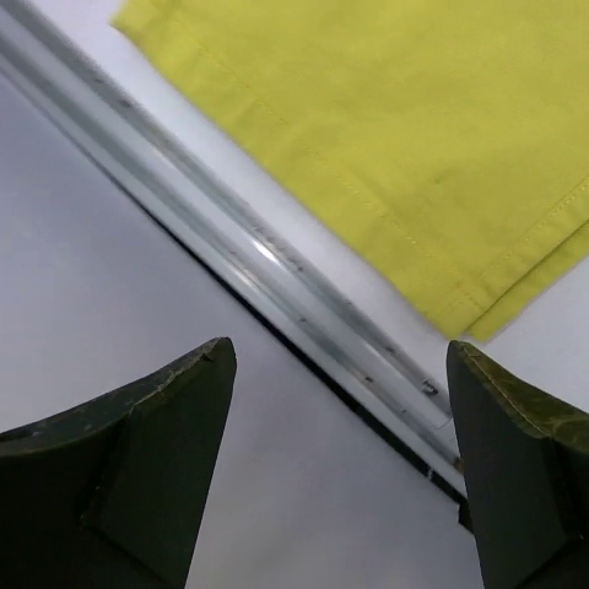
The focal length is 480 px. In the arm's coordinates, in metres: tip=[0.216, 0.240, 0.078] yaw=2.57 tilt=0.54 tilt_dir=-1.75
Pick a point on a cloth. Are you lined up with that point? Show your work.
Cloth: at (464, 123)
Spot straight below the gripper: (378, 283)
Gap right in the picture: about 0.031 m
Gap up in the picture: about 0.065 m
Picture right, in the arm's axes = (cos(yaw), sin(yaw)) = (cos(2.57), sin(2.57)) = (-0.841, 0.541)
Picture up, in the arm's axes = (-sin(yaw), cos(yaw)) = (-0.541, -0.841)
Move = gap right * picture right + gap up * picture up = 0.031 * (-0.841, 0.541) + 0.065 * (-0.541, -0.841) = (-0.061, -0.038) m
New position = tip + move = (0.216, 0.240) + (-0.061, -0.038) = (0.155, 0.202) m
Distance to move = sqrt((-0.061)^2 + (-0.038)^2) = 0.072 m
Lined up (within 0.02 m)? 0.072 >= 0.02, so no
